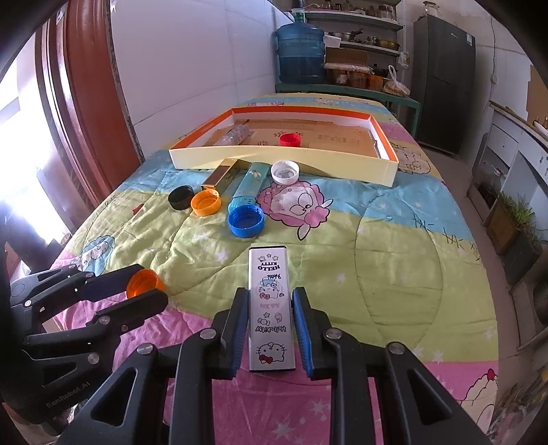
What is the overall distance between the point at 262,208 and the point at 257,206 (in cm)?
1.6

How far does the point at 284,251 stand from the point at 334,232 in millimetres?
61

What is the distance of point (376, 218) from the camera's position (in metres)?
0.182

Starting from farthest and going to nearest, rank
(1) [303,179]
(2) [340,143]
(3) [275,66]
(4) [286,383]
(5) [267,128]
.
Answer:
(3) [275,66], (5) [267,128], (2) [340,143], (1) [303,179], (4) [286,383]

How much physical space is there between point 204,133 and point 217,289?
11.96 inches

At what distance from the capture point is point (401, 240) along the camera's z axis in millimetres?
161

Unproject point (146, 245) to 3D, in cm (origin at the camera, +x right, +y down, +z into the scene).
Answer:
(-12.4, 0.6, 18.0)

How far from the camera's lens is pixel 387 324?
0.115 m

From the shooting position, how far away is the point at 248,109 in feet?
1.295

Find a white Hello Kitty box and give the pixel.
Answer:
(271, 308)

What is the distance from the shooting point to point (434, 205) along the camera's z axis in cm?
19.2

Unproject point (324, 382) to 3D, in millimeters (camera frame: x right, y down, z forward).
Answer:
(30, 81, 96)

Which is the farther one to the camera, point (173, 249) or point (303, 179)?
point (303, 179)

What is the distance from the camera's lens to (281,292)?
4.71 inches

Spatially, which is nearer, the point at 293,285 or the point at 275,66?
the point at 293,285

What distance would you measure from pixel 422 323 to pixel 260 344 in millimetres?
111

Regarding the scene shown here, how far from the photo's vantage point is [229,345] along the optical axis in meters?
0.075

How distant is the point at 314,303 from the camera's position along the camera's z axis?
131 mm
